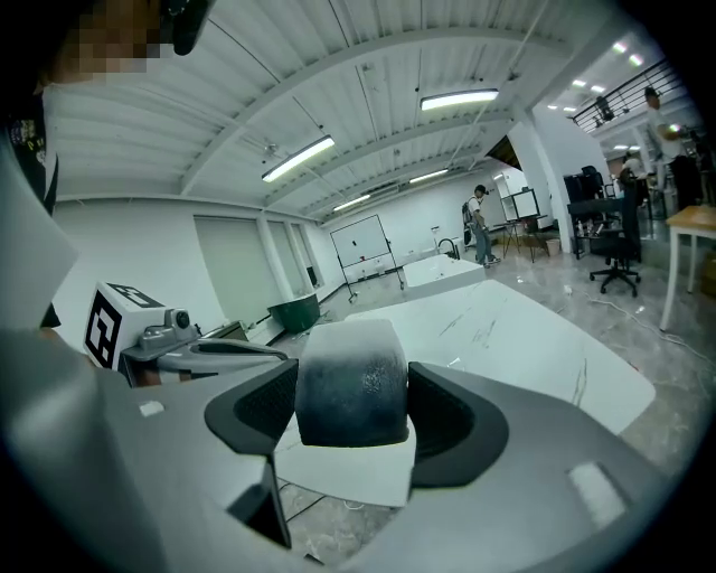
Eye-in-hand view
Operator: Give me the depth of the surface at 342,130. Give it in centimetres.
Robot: 206
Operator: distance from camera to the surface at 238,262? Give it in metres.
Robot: 2.89
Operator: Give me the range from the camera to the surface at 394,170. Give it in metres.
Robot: 4.04
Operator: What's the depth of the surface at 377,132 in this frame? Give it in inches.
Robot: 92
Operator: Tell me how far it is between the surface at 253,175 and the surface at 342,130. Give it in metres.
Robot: 1.64
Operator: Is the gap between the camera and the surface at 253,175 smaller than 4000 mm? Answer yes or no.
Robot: Yes.
